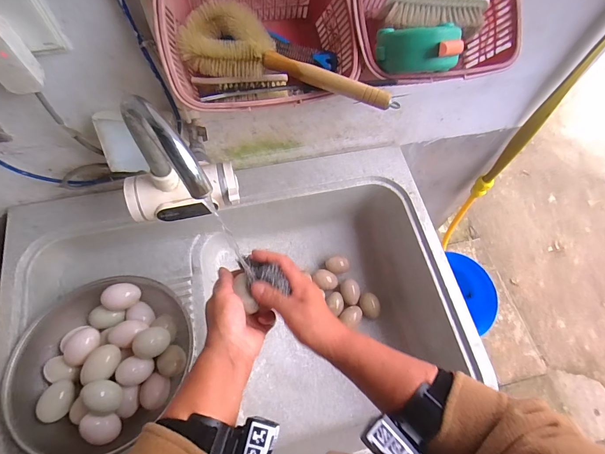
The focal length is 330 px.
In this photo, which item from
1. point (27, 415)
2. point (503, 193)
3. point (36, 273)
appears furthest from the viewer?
point (503, 193)

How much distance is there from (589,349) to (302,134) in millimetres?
1717

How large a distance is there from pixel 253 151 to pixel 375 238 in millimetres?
365

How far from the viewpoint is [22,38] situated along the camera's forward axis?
0.38 m

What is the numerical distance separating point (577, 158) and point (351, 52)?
2.32 metres

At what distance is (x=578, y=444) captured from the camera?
0.27m

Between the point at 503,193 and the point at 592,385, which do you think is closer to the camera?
the point at 592,385

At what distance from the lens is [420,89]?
620mm

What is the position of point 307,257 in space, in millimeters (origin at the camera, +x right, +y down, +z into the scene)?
(12, 76, 822)

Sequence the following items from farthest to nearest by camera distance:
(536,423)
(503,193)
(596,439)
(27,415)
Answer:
(503,193) > (596,439) > (27,415) > (536,423)

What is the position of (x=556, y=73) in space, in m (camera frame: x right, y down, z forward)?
(0.506, -0.305, 0.664)

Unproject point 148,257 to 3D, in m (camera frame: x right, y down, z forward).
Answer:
(-0.321, 0.064, 0.689)

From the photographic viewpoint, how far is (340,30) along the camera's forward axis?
407mm

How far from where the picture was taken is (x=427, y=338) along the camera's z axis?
0.68 m

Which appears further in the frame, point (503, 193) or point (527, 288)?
point (503, 193)

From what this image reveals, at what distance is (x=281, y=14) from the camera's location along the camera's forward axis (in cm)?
43.8

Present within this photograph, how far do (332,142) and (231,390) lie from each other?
52.0 centimetres

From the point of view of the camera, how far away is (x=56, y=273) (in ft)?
2.12

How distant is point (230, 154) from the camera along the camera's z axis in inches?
25.58

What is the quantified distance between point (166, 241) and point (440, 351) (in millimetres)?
596

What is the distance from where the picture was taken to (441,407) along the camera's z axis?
0.32m

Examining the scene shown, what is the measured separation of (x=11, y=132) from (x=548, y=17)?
883mm

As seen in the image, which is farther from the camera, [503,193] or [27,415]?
[503,193]
